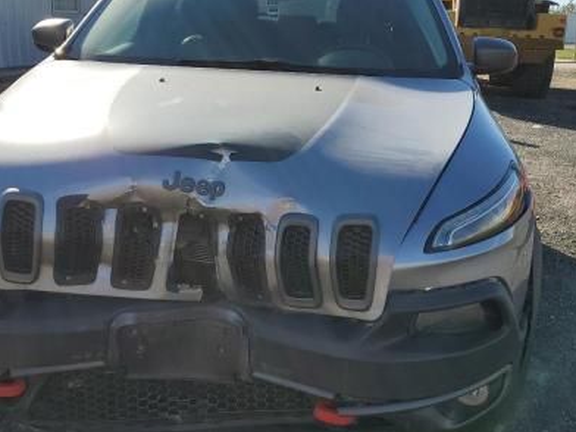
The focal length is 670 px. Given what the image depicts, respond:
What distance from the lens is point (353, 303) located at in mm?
1831

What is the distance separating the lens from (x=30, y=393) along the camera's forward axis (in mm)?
1980

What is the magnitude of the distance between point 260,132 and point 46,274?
0.74 meters

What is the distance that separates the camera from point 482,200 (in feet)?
6.51

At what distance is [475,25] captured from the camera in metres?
11.6

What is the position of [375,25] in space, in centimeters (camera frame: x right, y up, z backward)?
(41, 90, -318)

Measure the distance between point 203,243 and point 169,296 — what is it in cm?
17

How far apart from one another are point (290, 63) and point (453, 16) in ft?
32.6

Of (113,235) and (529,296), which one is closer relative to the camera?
(113,235)

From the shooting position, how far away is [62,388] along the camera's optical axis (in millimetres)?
2037

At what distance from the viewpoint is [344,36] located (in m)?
3.12

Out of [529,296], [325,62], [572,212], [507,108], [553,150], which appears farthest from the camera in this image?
[507,108]

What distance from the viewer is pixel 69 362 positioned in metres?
1.85

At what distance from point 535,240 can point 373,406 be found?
2.96 feet

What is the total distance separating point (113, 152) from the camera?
194 cm

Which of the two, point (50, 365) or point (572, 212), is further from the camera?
point (572, 212)

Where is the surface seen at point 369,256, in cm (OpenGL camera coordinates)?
(22, -11, -181)

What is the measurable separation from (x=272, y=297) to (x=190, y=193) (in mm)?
361

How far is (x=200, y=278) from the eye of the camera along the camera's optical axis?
1875 mm

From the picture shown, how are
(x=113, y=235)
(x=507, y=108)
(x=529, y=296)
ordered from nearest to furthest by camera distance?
(x=113, y=235)
(x=529, y=296)
(x=507, y=108)

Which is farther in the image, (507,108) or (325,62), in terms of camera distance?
(507,108)

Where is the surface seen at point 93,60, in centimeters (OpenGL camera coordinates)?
(-84, 67, -285)

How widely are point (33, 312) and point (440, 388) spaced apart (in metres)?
1.14
